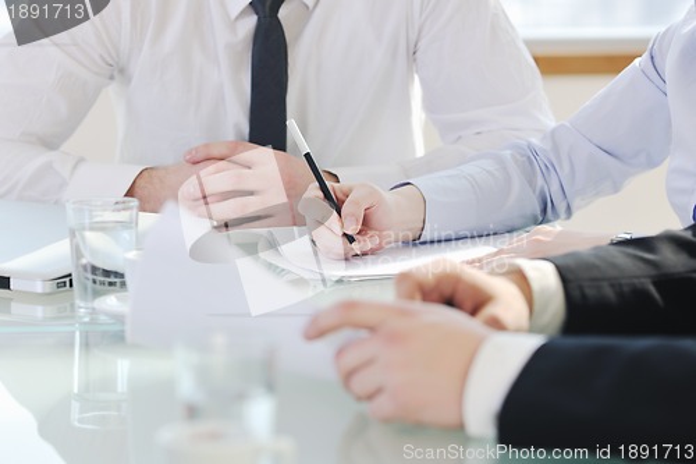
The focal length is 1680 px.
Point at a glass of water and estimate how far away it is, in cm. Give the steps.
Pixel: (100, 245)
Edges: (89, 311), (107, 198)
Size in pixels = sqrt((107 - 89)^2 + (311 - 198)^2) = 114 px
Real size ≈ 11.0 cm
Distance = focal length * real size / size in pixels = 1680 * 11.0 / 114 = 162.1 cm
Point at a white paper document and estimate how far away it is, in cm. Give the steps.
Pixel: (365, 266)
Edges: (262, 255), (504, 238)
Size in pixels = sqrt((504 - 262)^2 + (255 - 238)^2) = 243 px
Real size ≈ 26.2 cm
Distance = focal length * real size / size in pixels = 1680 * 26.2 / 243 = 181.1 cm
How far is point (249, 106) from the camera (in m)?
2.507
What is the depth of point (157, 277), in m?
1.456
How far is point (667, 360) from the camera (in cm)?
124.6
